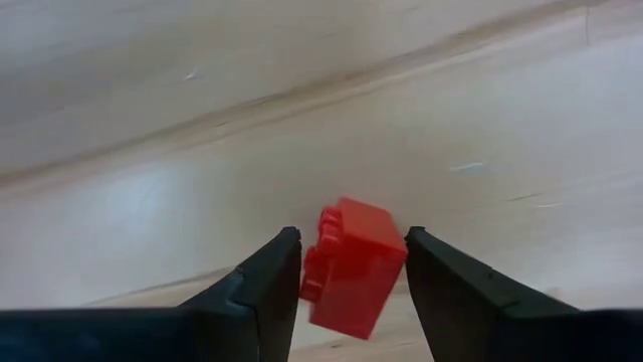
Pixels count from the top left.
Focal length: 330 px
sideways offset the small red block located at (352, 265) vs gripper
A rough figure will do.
From here, 2 millimetres left.
